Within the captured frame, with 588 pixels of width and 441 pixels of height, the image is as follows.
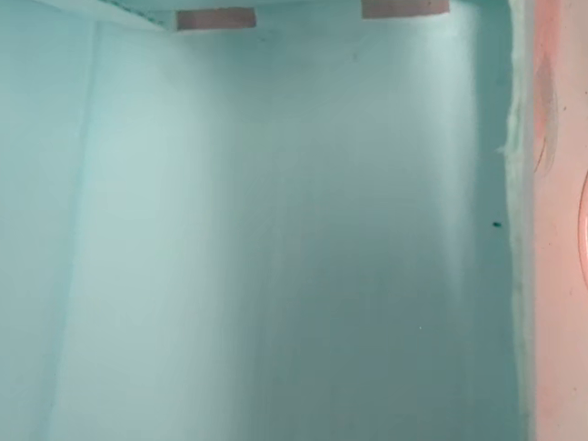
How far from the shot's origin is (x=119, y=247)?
0.17 m

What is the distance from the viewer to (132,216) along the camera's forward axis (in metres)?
0.17

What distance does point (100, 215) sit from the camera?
173 mm

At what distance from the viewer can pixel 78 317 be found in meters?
0.17

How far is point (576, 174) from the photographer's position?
299 mm

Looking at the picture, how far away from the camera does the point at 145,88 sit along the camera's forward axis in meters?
0.17

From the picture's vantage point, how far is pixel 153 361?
0.17m
